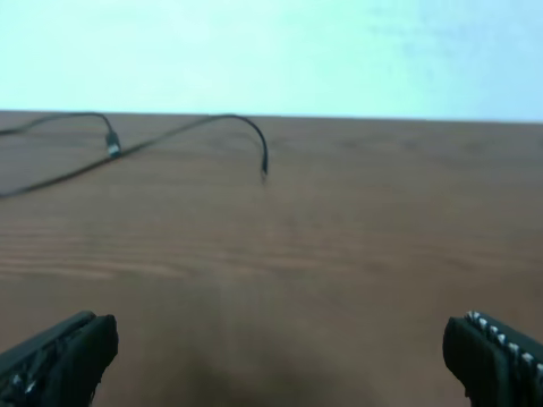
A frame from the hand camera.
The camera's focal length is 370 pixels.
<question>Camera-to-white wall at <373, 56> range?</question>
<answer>22.2 inches</answer>
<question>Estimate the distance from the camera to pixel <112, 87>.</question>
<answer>22.3 inches</answer>
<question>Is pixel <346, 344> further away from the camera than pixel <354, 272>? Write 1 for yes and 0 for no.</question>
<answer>0</answer>
